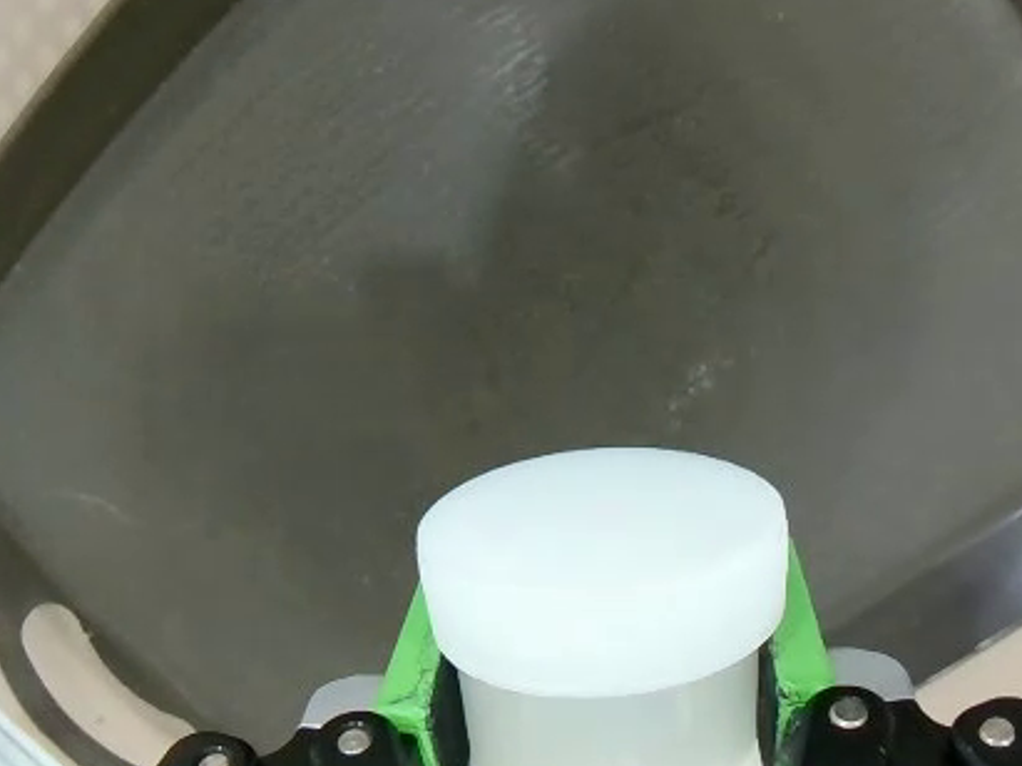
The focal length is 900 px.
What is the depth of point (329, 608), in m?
0.280
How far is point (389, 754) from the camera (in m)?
0.100
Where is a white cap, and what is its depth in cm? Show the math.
Location: (615, 568)
Edges: (421, 572), (784, 572)
Apparent size = 784 - 421 = 363 px
Actual size ~ 4.8 cm
Distance from the camera = focal length * actual size / apparent size = 900 * 4.8 / 363 = 11.9 cm
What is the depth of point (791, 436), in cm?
24.9
